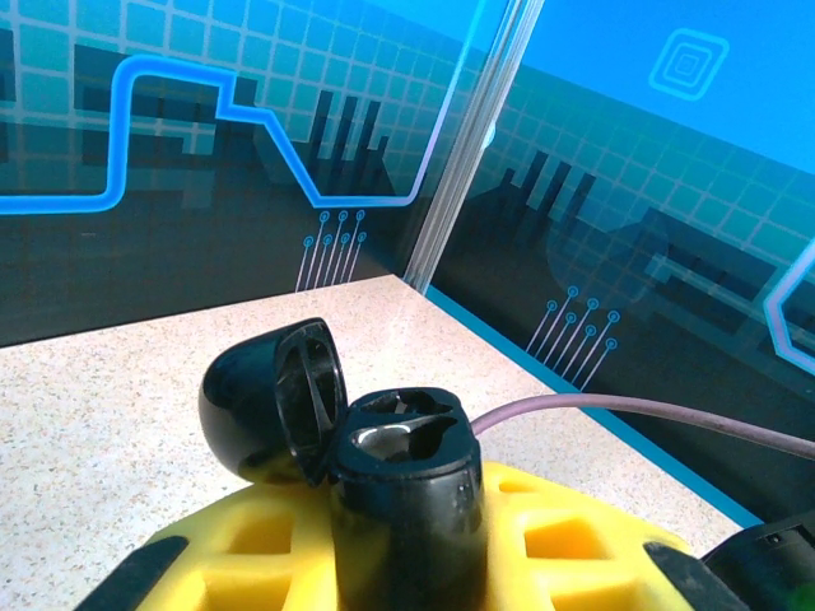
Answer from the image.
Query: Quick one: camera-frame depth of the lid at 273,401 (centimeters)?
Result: roughly 6.9 cm
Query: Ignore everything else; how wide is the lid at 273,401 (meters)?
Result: roughly 0.026 m
